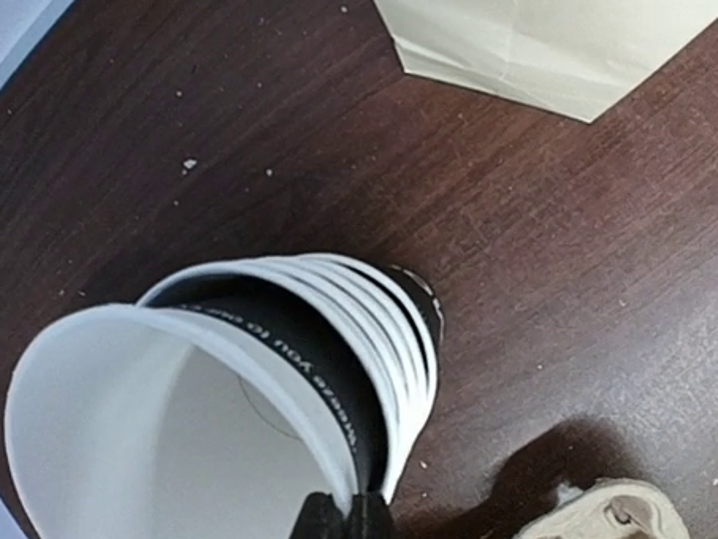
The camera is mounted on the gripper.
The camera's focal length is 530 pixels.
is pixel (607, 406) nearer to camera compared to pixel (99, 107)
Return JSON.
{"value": true}
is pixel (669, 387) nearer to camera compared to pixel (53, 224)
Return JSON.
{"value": true}
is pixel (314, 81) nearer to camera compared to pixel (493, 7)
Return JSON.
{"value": false}
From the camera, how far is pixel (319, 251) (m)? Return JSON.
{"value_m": 0.311}
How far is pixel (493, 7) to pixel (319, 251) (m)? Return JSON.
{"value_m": 0.185}
